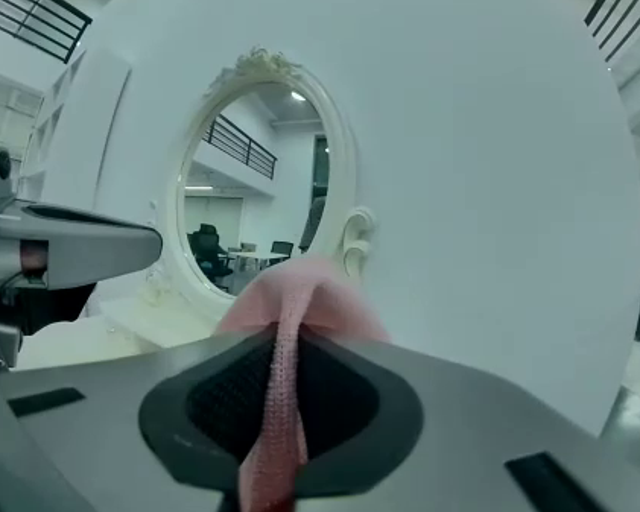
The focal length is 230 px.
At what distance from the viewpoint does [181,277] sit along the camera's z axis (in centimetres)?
53.3

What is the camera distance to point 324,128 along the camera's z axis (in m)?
0.43

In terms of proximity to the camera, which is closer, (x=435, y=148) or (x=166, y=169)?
(x=435, y=148)

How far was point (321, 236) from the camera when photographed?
43.7 cm

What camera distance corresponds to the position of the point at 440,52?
382mm

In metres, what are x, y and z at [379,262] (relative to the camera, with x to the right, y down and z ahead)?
(0.117, 0.013, 0.459)

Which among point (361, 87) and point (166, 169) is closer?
point (361, 87)

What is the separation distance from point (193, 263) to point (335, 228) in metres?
0.39

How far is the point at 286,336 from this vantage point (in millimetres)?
106

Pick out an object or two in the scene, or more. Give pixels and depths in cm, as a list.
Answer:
- pink cloth (288, 392): 10.2 cm

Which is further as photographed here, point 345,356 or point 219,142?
point 219,142

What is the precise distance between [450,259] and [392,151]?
0.789 ft

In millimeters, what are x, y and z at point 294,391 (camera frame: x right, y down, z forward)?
(-11, 64, 104)

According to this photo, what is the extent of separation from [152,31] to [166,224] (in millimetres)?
1049

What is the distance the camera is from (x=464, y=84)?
381 millimetres

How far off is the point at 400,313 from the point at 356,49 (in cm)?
60.7

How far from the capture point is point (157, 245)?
128 millimetres

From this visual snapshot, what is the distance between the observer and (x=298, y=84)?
431mm
